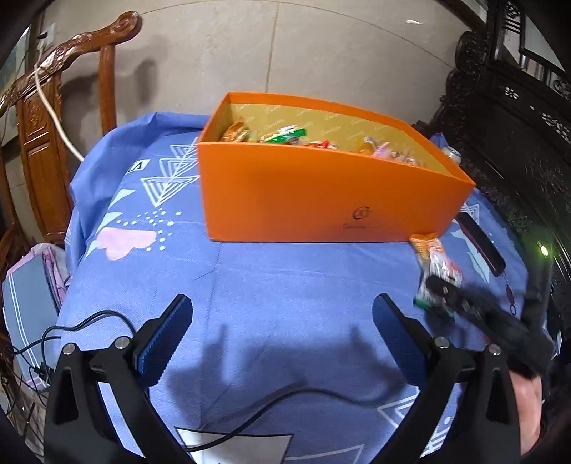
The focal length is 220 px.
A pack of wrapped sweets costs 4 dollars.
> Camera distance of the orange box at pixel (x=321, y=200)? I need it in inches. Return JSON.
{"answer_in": 8.0}
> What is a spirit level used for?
A spirit level is used to check whether a surface is perfectly horizontal or vertical.
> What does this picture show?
An open orange box with small colourful items inside sits on a table covered with a blue cloth, with black grippers in the foreground.
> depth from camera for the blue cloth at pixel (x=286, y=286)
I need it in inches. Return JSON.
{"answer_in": 8.4}
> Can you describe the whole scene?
A table with a patterned blue cloth holds an open orange box containing small packaged items. Two black gripper fingers reach in from the bottom, and a black robotic hand on the right is near a small, shiny packet. Carved dark wooden furniture and a pale tiled wall are in the background.
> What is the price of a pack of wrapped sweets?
A pack of wrapped sweets costs 4 dollars.
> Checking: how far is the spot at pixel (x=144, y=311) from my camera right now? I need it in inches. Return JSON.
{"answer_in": 6.7}
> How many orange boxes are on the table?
Just one.
